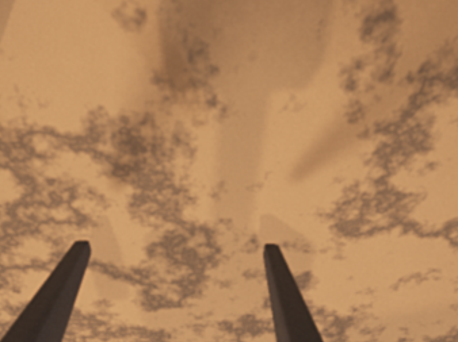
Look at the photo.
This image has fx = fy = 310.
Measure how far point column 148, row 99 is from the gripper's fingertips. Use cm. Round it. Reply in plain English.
Straight-line range from the fingertips to point column 148, row 99: 5 cm.

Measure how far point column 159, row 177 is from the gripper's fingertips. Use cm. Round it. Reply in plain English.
Straight-line range from the fingertips to point column 159, row 177: 3 cm.

